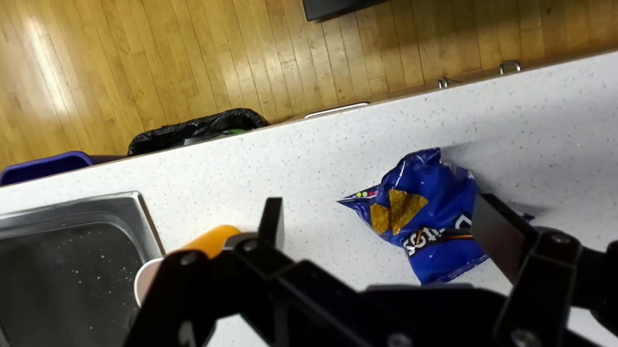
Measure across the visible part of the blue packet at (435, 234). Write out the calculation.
Actual size ≈ 12.1 cm
Edges: (392, 169), (462, 273)
Size in the image = √((462 - 392)² + (273 - 169)²) = 125 px
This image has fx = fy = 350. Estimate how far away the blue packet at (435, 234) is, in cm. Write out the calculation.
Distance = focal length × actual size / size in the image = 350 × 12.1 / 125 = 33.9 cm
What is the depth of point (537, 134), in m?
0.345
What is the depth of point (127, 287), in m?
0.530
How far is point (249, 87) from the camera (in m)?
1.383
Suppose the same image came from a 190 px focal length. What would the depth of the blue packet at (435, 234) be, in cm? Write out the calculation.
Distance = focal length × actual size / size in the image = 190 × 12.1 / 125 = 18.4 cm
